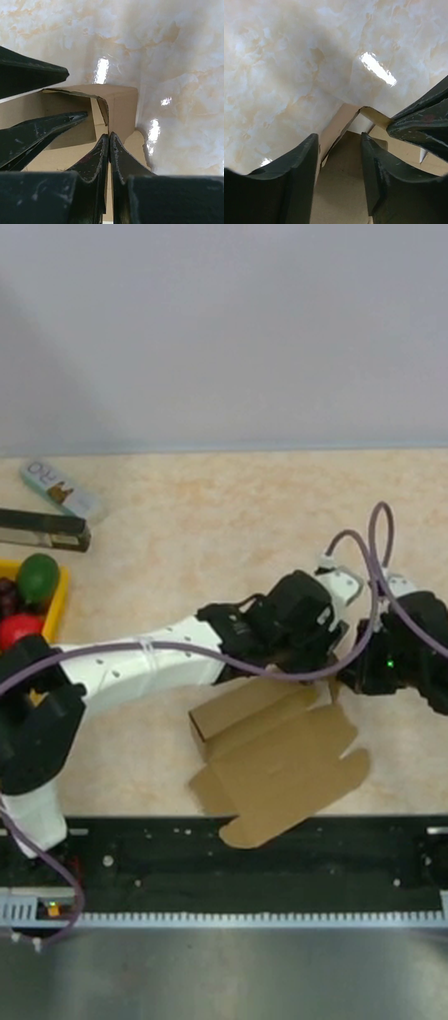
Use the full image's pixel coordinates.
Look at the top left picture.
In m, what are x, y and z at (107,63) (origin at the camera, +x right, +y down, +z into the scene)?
(-0.005, -0.060, 0.227)

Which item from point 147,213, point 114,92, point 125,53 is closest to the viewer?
point 147,213

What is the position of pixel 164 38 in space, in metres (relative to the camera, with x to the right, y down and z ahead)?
(0.055, -0.078, 0.193)

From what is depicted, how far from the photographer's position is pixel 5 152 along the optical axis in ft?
0.263

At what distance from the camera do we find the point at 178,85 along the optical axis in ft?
0.635

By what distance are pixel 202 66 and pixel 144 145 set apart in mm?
107

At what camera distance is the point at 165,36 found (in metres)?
0.192

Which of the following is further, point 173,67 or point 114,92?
point 173,67

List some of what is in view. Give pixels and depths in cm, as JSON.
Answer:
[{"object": "paper box", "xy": [121, 107], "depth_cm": 16.6}]

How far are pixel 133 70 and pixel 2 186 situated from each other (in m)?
0.196

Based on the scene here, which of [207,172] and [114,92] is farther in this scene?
[207,172]

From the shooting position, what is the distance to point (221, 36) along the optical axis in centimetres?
17.0

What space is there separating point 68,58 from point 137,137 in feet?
0.462

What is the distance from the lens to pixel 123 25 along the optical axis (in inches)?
8.29

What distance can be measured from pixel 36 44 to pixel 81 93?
0.598ft

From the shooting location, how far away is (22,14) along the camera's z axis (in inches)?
10.90

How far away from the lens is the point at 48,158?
10.88 inches

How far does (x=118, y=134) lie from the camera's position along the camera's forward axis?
16.8 cm
